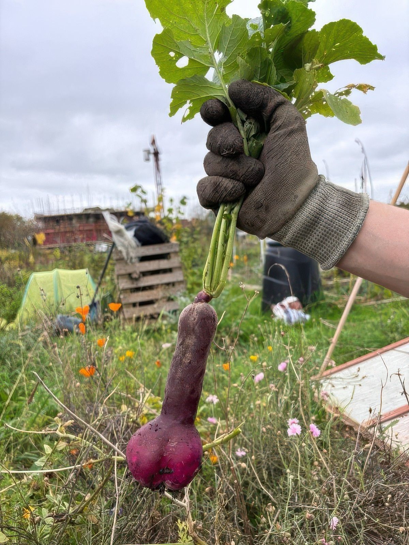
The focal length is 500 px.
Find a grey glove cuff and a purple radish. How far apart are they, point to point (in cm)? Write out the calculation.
Grey glove cuff: pixel (325, 223), depth ≈ 42.8 cm
Purple radish: pixel (178, 411), depth ≈ 40.9 cm
Difference across the image ≈ 20.1 cm
Depth difference = 42.8 − 40.9 = 1.9 cm
Straight-line distance = √(difference across the image² + depth difference²) = √(20.1² + 1.9²) = 20.2 cm
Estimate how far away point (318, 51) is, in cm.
45.5
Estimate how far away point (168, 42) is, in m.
0.442
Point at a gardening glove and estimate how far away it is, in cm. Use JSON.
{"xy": [277, 177], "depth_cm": 43.5}
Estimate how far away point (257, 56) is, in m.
0.438
